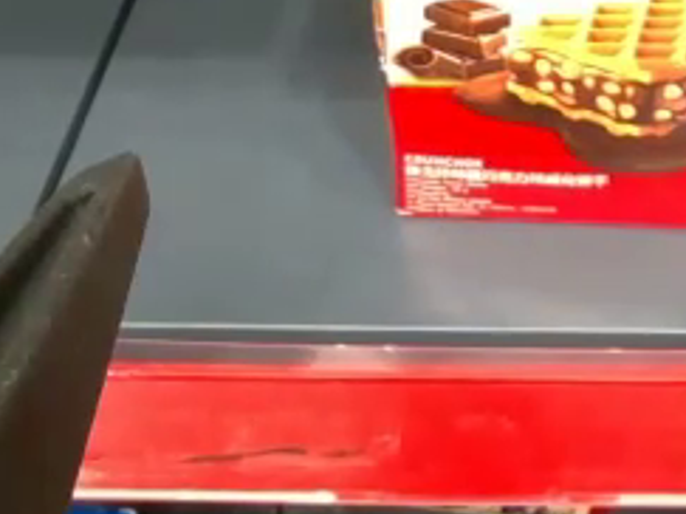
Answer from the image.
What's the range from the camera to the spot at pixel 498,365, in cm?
23.3 cm

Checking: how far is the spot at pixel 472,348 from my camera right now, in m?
0.238 m

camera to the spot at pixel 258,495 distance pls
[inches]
9.7 in

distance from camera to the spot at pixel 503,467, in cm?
23.5 cm

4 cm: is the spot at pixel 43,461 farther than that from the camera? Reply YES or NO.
YES

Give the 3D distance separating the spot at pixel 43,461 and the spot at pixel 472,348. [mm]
158 mm

